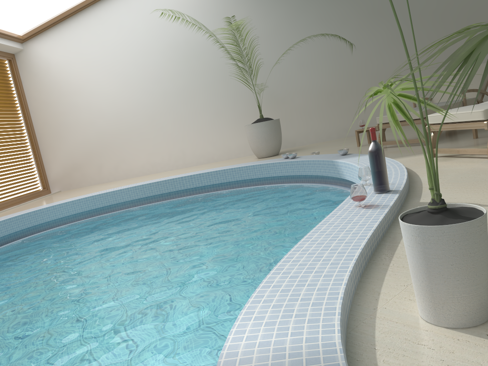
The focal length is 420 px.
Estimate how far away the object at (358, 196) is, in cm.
255.9
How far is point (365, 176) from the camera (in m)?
3.101
